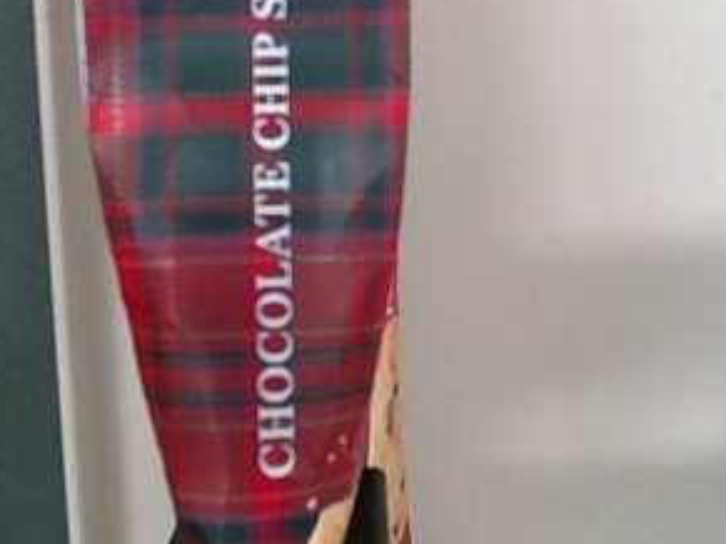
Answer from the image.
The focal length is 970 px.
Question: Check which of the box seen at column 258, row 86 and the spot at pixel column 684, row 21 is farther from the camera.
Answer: the spot at pixel column 684, row 21

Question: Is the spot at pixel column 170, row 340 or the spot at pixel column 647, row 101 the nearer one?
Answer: the spot at pixel column 170, row 340

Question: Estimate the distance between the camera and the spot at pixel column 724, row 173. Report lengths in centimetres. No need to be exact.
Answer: 21 centimeters

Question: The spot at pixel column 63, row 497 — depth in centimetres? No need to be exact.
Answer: 22 centimeters

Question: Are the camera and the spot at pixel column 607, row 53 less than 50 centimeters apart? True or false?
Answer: true

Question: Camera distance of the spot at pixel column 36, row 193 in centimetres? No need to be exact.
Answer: 21 centimeters

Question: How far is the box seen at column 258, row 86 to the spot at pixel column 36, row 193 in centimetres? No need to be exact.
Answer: 12 centimeters

